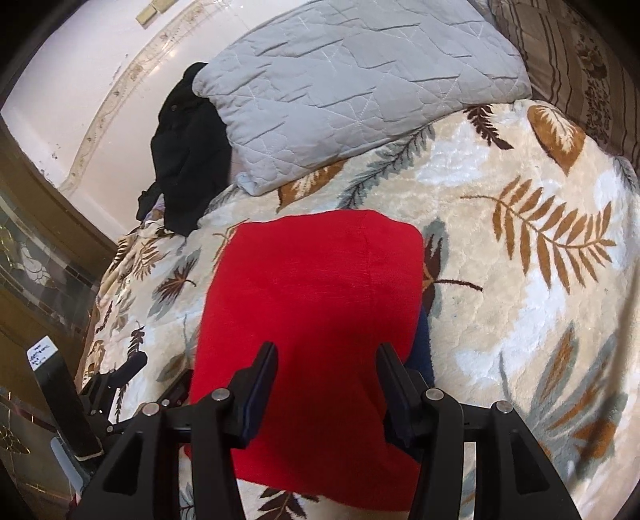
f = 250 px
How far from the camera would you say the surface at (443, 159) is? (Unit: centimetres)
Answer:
25.1
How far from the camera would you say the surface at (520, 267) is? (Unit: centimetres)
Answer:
15.8
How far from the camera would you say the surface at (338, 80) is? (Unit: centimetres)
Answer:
26.7
